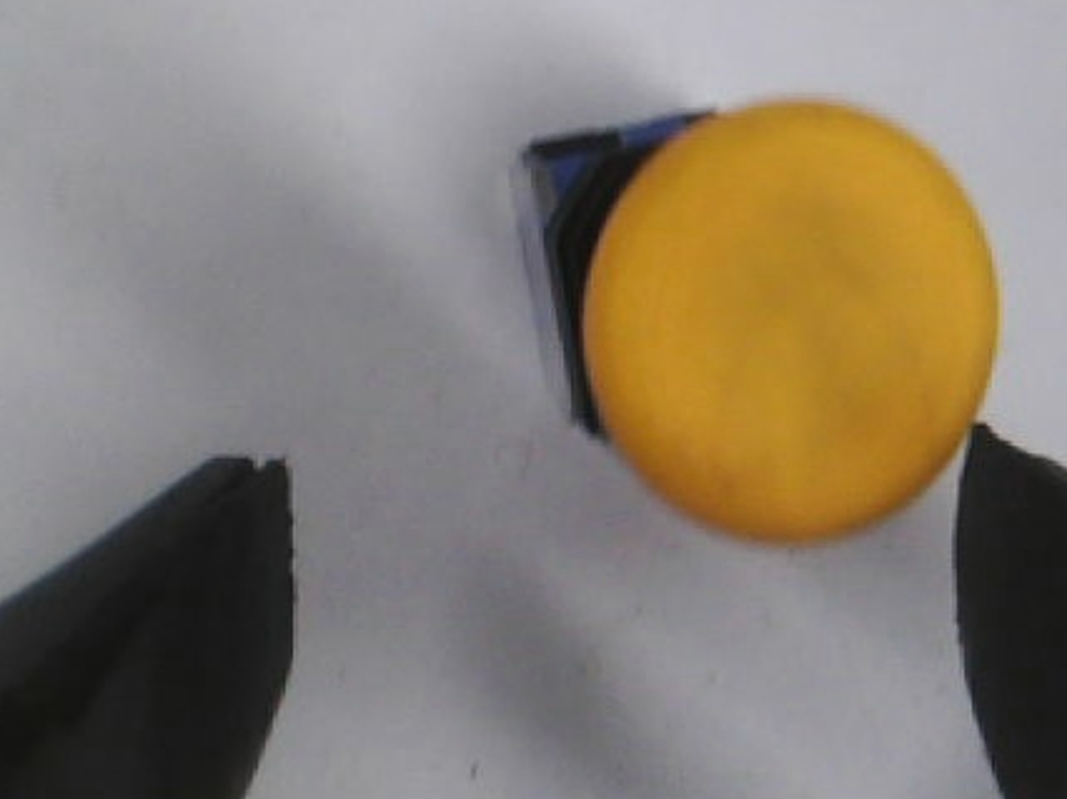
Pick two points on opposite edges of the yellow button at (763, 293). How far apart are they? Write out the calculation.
Real size: about 3.9 cm
Opposite edges: (734, 111), (804, 541)
Apparent size = sqrt((804 - 734)^2 + (541 - 111)^2) = 436 px
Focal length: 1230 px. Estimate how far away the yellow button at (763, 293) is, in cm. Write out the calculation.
Depth = focal length * real size / apparent size = 1230 * 3.9 / 436 = 11.0 cm
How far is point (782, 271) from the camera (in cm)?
10.6
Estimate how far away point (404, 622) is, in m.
0.18
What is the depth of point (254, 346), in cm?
16.9
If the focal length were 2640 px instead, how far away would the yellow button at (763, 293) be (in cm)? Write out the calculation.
Depth = focal length * real size / apparent size = 2640 * 3.9 / 436 = 23.6 cm
